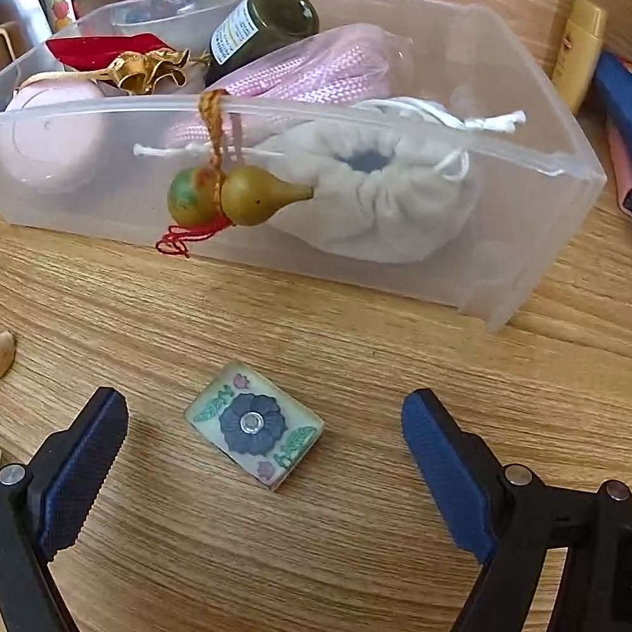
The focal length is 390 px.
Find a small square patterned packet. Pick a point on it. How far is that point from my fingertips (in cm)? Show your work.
Where the fingertips would meet: at (265, 401), depth ≈ 12.9 cm
Small square patterned packet: at (249, 418), depth ≈ 11.0 cm
Forward = object depth − fingertip depth = 11.0 − 12.9 = -1.9 cm
Right of the fingertips ≈ -0.5 cm
Down from the fingertips ≈ 0.0 cm
Total distance = √(forward² + right² + down²) = √((-1.9)² + (-0.5)² + 0.0²) = 2.0 cm
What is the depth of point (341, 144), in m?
0.092
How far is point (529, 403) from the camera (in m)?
0.113
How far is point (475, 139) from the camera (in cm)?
7.7
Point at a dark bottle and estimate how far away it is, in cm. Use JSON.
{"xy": [273, 15], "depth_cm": 15.7}
